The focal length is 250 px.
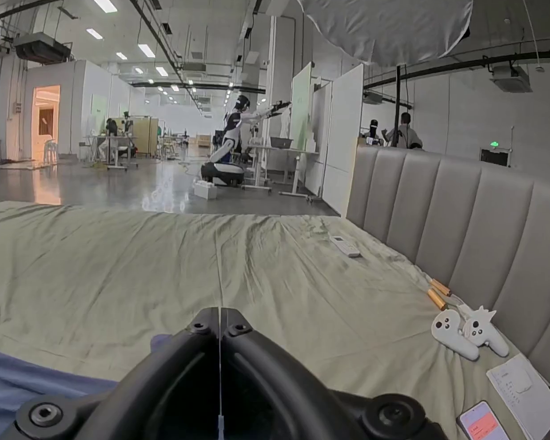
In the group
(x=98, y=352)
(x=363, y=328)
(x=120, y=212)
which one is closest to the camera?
(x=98, y=352)

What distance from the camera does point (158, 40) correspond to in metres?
5.20

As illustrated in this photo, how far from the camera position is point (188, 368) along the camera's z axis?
0.222 feet

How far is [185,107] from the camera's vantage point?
6.45 m

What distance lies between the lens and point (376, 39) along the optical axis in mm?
939

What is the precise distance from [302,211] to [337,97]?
1586 millimetres

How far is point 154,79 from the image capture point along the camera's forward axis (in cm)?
625.3

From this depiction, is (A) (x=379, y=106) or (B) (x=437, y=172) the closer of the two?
(B) (x=437, y=172)

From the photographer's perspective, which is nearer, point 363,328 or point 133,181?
point 363,328

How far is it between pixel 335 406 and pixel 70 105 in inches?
307.41

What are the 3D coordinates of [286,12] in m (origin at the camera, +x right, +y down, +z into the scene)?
(0.581, -5.114, 4.920)

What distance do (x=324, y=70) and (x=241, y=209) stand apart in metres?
5.00

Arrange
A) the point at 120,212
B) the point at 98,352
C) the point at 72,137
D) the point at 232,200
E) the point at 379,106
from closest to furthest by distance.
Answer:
the point at 98,352 < the point at 120,212 < the point at 232,200 < the point at 72,137 < the point at 379,106

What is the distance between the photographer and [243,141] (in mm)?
4577

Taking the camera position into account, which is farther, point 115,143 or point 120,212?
point 115,143

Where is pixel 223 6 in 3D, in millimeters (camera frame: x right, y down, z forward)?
(-1064, -5645, 4991)

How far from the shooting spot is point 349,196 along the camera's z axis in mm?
1155

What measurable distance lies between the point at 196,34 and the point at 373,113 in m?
6.51

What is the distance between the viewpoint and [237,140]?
13.201 feet

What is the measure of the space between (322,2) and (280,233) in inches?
42.51

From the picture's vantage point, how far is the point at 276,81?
5418 millimetres

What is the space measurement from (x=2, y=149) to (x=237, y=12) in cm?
750.1

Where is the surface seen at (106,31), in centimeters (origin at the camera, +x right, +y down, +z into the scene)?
(-449.0, -540.6, 460.7)
